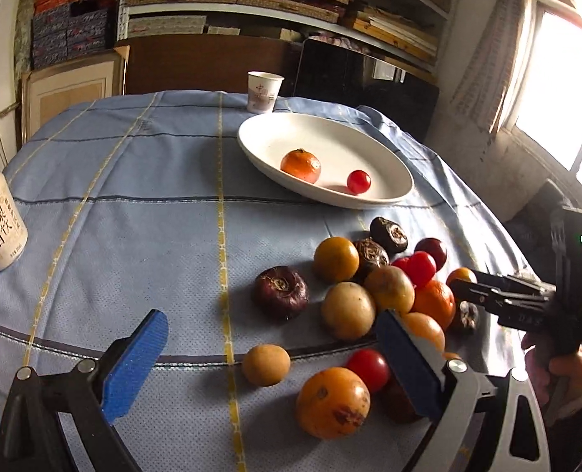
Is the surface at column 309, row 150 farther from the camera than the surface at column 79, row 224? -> yes
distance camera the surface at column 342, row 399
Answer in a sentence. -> From the viewpoint of this photo, the surface at column 342, row 399 is 11.0 centimetres away.
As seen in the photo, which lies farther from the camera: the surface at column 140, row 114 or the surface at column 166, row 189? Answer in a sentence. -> As for the surface at column 140, row 114 and the surface at column 166, row 189, the farther away is the surface at column 140, row 114.
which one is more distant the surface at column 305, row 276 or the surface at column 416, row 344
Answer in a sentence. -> Of the surface at column 305, row 276 and the surface at column 416, row 344, the camera is farther from the surface at column 305, row 276.
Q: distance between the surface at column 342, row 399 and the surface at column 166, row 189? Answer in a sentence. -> The surface at column 342, row 399 and the surface at column 166, row 189 sit about 25.3 centimetres from each other.
